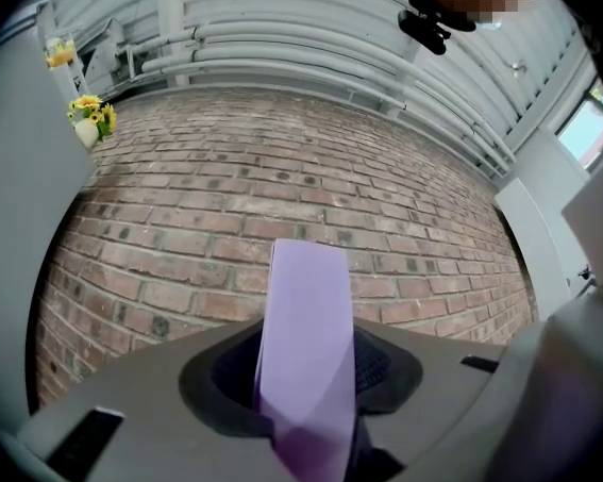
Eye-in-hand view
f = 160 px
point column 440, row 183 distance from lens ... 26.3 in
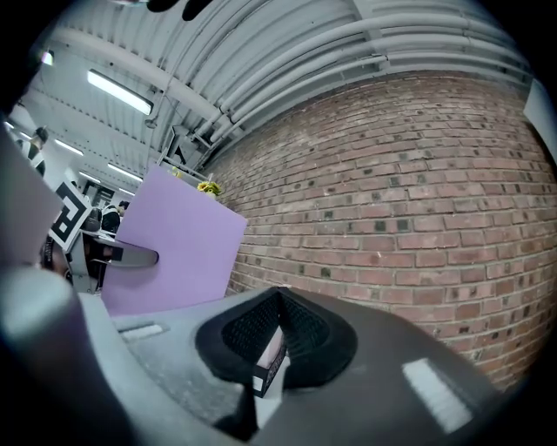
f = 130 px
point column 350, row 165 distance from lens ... 21.5 in
